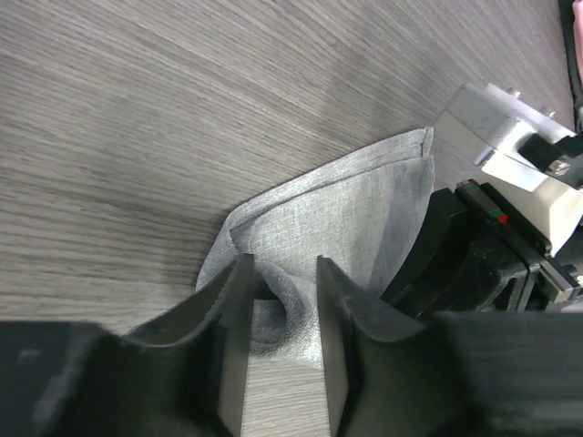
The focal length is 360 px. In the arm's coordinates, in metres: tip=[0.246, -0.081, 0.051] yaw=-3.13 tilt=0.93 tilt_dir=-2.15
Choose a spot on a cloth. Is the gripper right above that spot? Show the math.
Cloth: at (355, 211)
Spot straight below the gripper: (237, 247)
Error right in the image: about 0.085 m
Error up in the image: about 0.011 m
Image right, in the arm's axes = (cos(yaw), sin(yaw)) = (cos(-3.13), sin(-3.13)) = (-1.000, -0.012)
Image up, in the arm's axes = (-sin(yaw), cos(yaw)) = (0.012, -1.000)
Move = error right * image right + error up * image up = 0.085 * (-1.000, -0.012) + 0.011 * (0.012, -1.000) = (-0.085, -0.012) m
New position = tip + move = (0.246, -0.081) + (-0.085, -0.012) = (0.161, -0.093) m
Distance to move = sqrt((-0.085)^2 + (-0.012)^2) = 0.086 m
Lined up (within 0.02 m)? 0.086 >= 0.02, so no
